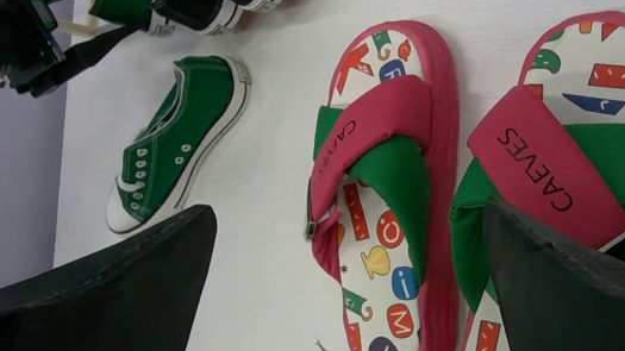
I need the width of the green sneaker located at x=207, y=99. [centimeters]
about 6.5 centimeters
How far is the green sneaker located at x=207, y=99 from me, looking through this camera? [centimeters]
about 44.4 centimeters
